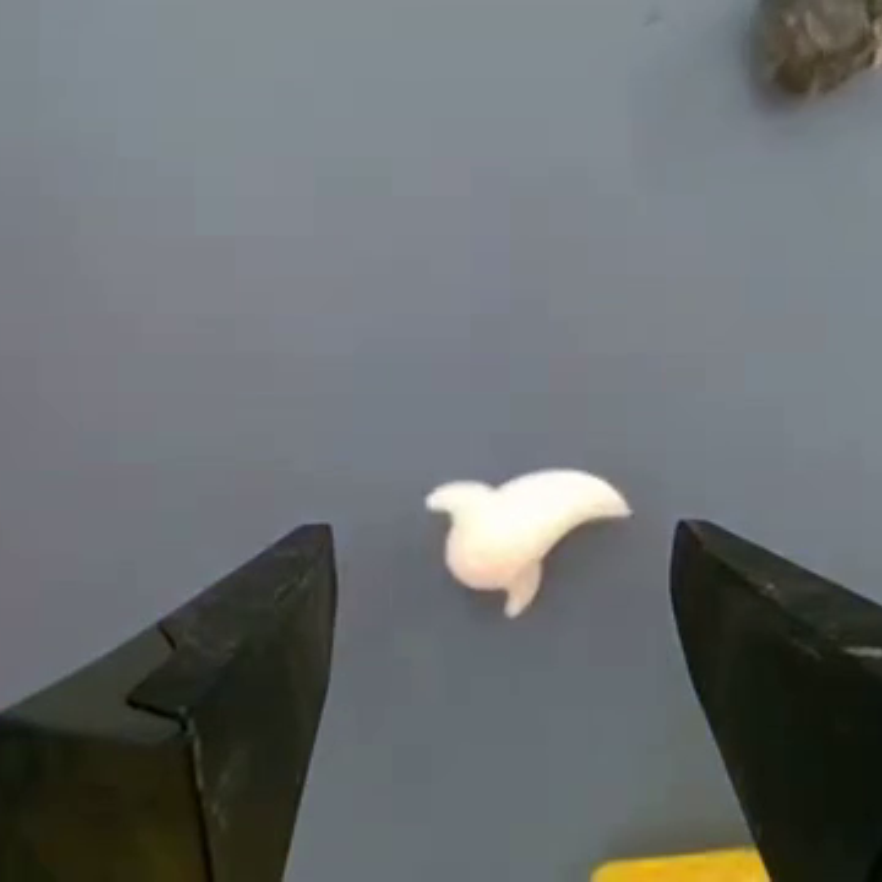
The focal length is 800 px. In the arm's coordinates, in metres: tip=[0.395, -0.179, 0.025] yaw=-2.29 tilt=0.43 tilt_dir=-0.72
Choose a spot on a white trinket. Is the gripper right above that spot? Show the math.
White trinket: pixel (523, 530)
Going straight down, the gripper lands at: (488, 556)
Gap right in the image: about 0.005 m
Gap up in the image: about 0.005 m
Image right, in the arm's axes = (cos(yaw), sin(yaw)) = (cos(-2.29), sin(-2.29)) = (-0.659, -0.752)
Image up, in the arm's axes = (-sin(yaw), cos(yaw)) = (0.752, -0.659)
Move = gap right * image right + gap up * image up = 0.005 * (-0.659, -0.752) + 0.005 * (0.752, -0.659) = (0.000, -0.007) m
Target = tip + move = (0.395, -0.179) + (0.000, -0.007) = (0.395, -0.186) m
Distance to move = sqrt(0.000^2 + (-0.007)^2) = 0.007 m
Lined up (within 0.02 m)? 0.007 < 0.02, so yes
